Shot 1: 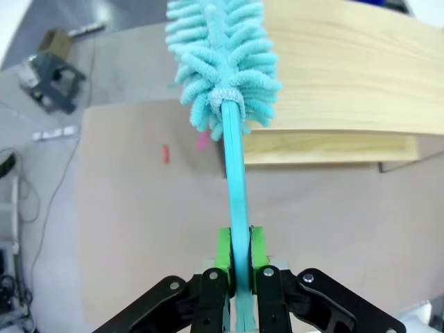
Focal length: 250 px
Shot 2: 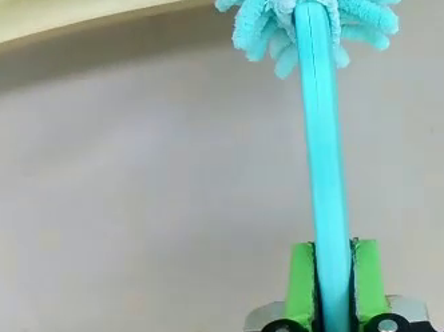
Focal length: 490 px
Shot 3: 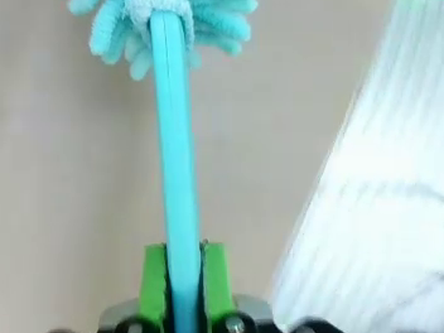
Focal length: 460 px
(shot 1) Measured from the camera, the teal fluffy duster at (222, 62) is 13cm away.
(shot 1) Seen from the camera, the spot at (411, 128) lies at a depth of 24cm.
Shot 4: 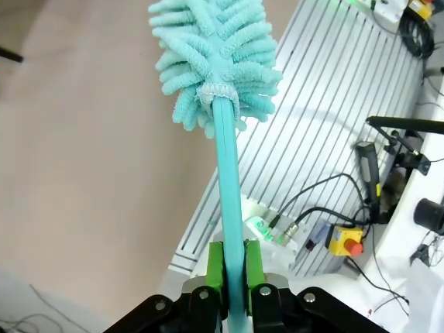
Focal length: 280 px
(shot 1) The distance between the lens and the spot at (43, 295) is 137cm.
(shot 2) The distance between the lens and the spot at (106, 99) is 42cm.
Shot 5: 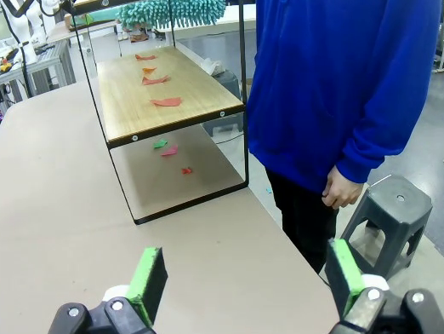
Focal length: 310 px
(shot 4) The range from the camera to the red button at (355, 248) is 64cm.
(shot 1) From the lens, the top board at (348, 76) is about 25cm away.
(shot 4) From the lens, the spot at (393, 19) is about 64cm away.
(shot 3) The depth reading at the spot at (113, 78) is 41cm.
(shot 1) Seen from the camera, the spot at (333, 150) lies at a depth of 42cm.
